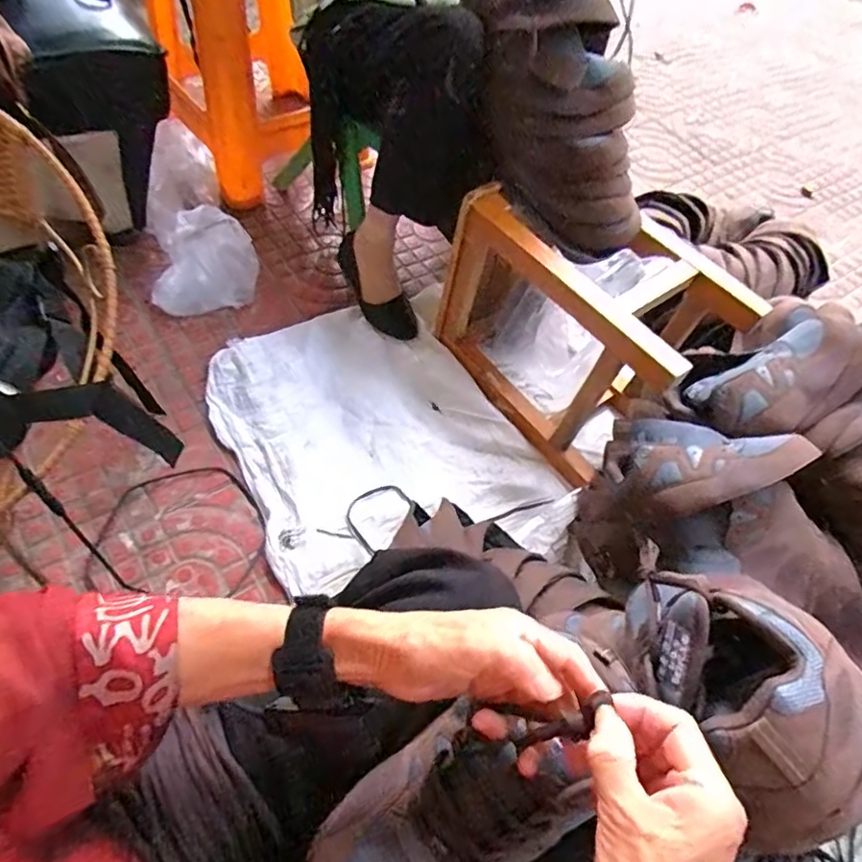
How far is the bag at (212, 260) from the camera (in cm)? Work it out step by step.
Edges: (203, 204), (203, 314)
Physical size ~ 20.8 cm
Size in the image = 314 - 204 = 110 px
Focal length ~ 570 px
Depth = focal length * physical size / size in the image = 570 * 20.8 / 110 = 107.8 cm
